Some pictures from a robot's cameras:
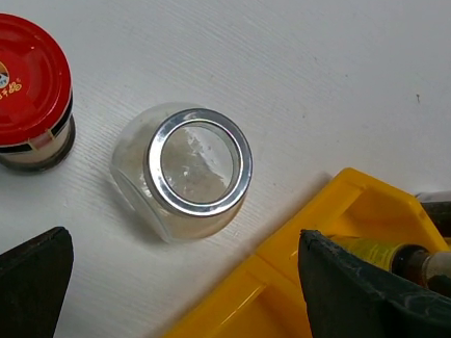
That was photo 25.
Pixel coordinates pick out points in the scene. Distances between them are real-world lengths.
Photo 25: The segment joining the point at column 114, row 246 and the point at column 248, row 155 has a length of 142 millimeters.
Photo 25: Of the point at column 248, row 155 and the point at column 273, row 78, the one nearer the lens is the point at column 248, row 155.
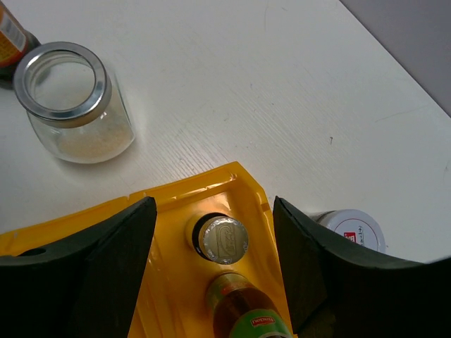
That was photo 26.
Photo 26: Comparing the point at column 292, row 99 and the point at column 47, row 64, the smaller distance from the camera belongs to the point at column 47, row 64.
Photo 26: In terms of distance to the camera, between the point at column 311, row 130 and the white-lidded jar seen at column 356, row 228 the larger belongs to the point at column 311, row 130.
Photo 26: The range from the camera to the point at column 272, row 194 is 332 millimeters.
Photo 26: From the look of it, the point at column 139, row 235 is 124 millimeters from the camera.
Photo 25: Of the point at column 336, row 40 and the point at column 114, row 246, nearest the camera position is the point at column 114, row 246.
